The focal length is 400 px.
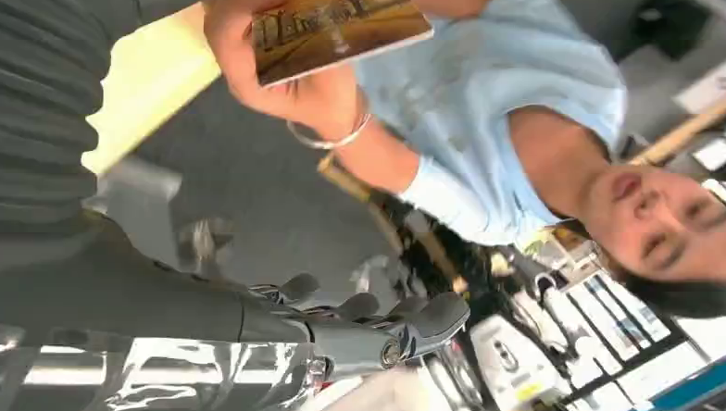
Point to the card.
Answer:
(337, 26)

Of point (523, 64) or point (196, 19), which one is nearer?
point (196, 19)

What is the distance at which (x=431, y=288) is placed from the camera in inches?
76.79

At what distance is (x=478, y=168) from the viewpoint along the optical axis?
2.270 feet

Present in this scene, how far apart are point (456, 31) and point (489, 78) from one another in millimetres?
134

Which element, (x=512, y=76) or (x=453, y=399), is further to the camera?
(x=453, y=399)

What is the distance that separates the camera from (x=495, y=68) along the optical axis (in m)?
0.70

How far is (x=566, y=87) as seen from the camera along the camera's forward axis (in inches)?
26.21

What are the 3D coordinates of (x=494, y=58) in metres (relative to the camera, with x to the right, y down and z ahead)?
(0.238, -0.264, 0.716)

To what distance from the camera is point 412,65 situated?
781 mm

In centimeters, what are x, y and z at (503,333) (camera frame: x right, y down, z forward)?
(58.8, 53.7, 166.6)

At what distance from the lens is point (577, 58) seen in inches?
26.77

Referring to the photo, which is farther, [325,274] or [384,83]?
[325,274]

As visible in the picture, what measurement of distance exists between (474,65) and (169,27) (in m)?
0.50

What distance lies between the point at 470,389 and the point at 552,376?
0.33 metres

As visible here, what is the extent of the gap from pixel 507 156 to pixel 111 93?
1.892 ft

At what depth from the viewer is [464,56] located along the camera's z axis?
2.413 ft

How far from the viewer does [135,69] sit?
1.471ft
